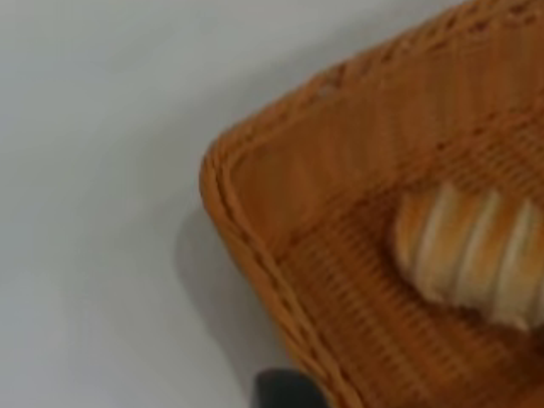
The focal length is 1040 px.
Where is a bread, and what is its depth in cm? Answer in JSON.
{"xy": [488, 254], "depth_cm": 49.1}
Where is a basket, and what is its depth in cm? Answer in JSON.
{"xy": [519, 94], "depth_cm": 57.3}
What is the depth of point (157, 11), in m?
0.64
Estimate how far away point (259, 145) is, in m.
0.49
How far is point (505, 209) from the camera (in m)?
0.51
